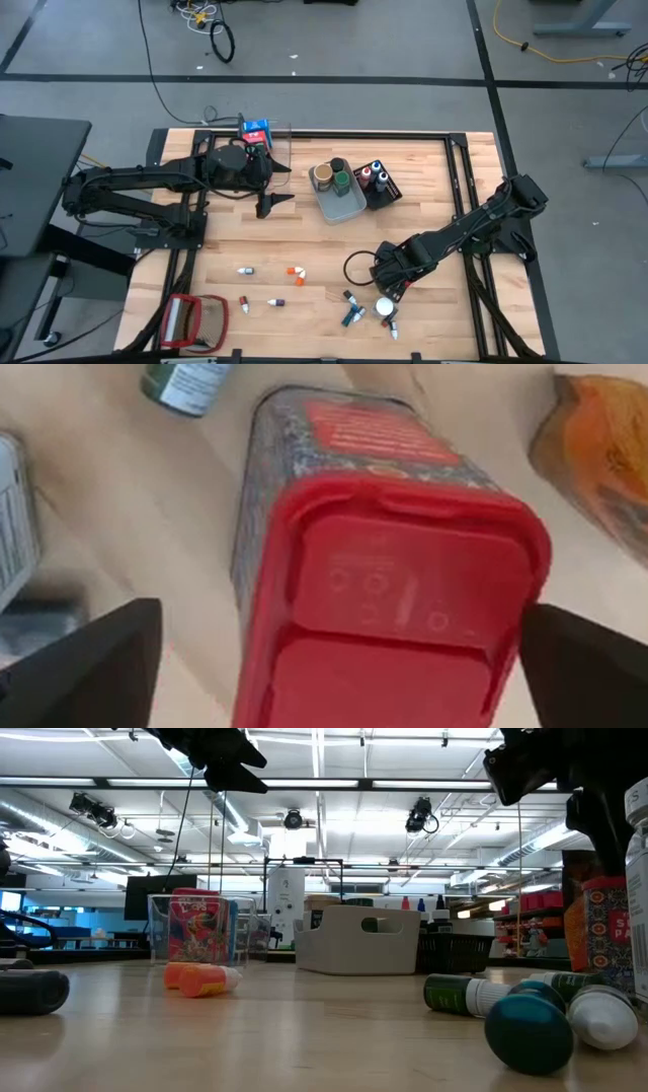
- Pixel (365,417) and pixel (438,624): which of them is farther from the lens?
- pixel (365,417)
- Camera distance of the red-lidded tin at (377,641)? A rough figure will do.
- 111 mm
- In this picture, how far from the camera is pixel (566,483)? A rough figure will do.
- 166 mm
